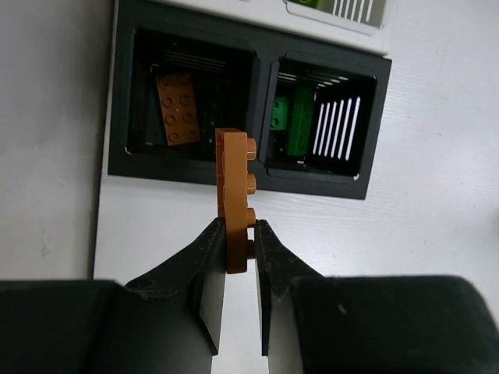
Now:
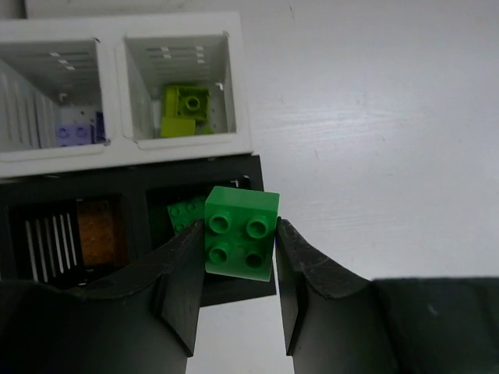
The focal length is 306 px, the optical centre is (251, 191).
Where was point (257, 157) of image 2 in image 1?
[390, 61]
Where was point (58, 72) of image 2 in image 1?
out of view
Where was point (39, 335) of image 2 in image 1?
on the gripper
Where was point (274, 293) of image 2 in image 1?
[363, 199]
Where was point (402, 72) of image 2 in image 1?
[484, 39]
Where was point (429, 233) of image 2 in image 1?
[453, 198]
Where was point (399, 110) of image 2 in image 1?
[468, 75]
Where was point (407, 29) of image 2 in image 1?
out of view
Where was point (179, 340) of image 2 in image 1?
on the gripper
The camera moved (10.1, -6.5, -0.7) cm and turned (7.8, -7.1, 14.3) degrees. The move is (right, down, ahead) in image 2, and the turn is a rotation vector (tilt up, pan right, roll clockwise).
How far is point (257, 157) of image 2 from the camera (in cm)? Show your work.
Same point in image 1: (390, 61)
Lens distortion: small
Without the rotation = (390, 61) rotated by (-7.8, 7.1, -14.3) degrees = (396, 67)
Disparity in x = 396 - 257 = 139 px
Pixels from centre = 396 - 251 = 145 px
Depth = (focal length * move right - pixels from centre * move ahead) / disparity = (306 * 10.1 - 145 * (-0.7)) / 139 = (3090.6 - (-101.5)) / 139 = 3192.1 / 139 = 23.0 cm
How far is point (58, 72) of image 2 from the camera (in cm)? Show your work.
Same point in image 1: out of view, so can't triangulate
Depth by eye: about 25.5 cm
